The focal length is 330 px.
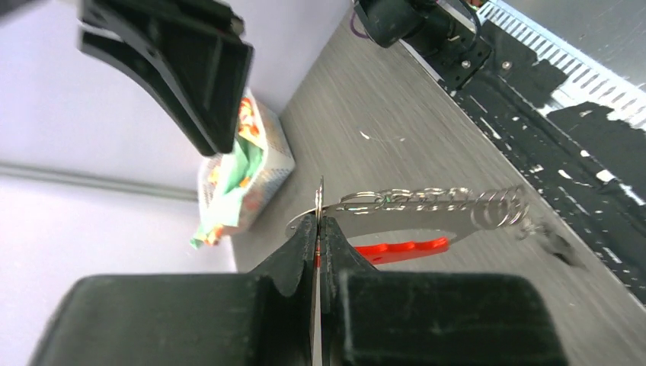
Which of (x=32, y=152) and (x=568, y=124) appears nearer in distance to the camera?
(x=568, y=124)

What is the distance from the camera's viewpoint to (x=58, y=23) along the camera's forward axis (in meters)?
0.602

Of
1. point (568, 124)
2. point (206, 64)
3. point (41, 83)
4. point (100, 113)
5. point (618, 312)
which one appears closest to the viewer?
point (206, 64)

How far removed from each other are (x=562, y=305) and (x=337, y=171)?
1.351 feet

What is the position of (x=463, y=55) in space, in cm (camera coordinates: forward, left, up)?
(46.3, -19.9, 18.3)

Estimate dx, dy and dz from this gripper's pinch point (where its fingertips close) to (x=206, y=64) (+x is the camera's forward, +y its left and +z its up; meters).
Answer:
(0.069, 0.075, 0.098)

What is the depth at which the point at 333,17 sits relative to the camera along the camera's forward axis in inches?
29.24

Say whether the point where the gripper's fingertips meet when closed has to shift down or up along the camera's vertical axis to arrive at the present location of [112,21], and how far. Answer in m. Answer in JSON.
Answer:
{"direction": "up", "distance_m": 0.111}

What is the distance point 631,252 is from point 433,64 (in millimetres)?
340

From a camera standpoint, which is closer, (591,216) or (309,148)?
(591,216)

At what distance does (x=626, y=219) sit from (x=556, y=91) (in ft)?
0.504

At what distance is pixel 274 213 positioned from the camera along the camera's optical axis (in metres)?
0.808

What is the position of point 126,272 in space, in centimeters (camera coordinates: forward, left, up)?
(78.4, 47.1, -21.0)

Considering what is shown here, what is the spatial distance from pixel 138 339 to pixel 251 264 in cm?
86.0

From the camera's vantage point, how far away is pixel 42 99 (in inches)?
27.27

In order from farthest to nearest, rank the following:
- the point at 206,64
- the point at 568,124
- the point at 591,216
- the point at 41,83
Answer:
the point at 41,83
the point at 568,124
the point at 591,216
the point at 206,64

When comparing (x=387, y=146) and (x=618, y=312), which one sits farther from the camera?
(x=387, y=146)

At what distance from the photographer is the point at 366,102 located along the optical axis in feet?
2.027

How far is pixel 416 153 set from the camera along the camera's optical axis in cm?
51.0

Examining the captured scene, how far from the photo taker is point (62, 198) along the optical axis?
2.663 ft

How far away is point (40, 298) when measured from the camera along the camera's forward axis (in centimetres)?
65.8

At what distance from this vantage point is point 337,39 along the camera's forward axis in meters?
0.726

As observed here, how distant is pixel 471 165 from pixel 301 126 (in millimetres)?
438

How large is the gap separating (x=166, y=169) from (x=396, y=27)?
0.764 meters

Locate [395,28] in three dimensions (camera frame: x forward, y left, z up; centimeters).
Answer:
(42.5, -9.5, 20.3)

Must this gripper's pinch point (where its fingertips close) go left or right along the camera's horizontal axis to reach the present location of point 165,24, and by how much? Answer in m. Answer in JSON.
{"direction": "left", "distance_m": 0.093}

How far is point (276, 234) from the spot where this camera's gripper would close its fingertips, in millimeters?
652
